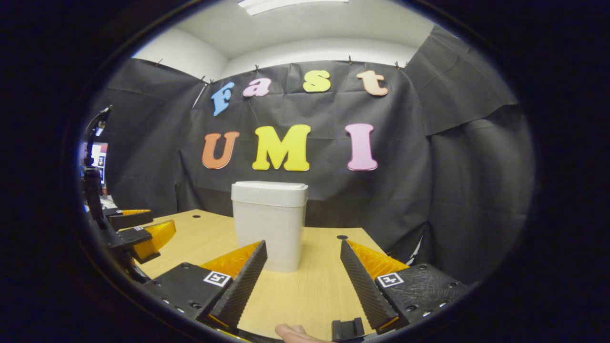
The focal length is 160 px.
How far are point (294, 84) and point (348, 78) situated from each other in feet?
1.260

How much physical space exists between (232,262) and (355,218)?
0.803 metres

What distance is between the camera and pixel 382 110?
29.49 inches

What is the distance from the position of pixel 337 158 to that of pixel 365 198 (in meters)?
0.292

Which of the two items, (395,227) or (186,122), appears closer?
(395,227)

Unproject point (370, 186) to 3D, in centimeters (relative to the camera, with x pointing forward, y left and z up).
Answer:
(77.6, -34.0, -6.0)

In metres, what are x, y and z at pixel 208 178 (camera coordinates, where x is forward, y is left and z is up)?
(0.907, 0.693, -0.017)

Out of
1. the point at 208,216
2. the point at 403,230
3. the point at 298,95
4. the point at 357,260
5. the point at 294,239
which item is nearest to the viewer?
the point at 357,260

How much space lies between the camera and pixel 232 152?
0.904 meters

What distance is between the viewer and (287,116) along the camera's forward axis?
0.888 meters

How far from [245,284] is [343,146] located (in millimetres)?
820

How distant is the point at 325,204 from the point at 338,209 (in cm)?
7.7

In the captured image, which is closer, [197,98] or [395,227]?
[395,227]

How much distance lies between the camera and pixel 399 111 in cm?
73.0

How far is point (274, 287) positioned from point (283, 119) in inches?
37.43

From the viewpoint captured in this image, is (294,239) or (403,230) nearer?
(294,239)

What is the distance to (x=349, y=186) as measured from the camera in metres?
0.794

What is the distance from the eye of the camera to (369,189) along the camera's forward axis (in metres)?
0.777

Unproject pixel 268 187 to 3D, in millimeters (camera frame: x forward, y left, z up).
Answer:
(352, 93, -30)

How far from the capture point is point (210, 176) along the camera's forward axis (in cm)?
90.6

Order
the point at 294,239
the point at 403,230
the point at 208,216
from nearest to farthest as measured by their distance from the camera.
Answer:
1. the point at 294,239
2. the point at 403,230
3. the point at 208,216

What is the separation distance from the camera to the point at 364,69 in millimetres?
789

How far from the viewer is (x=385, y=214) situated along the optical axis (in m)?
0.756
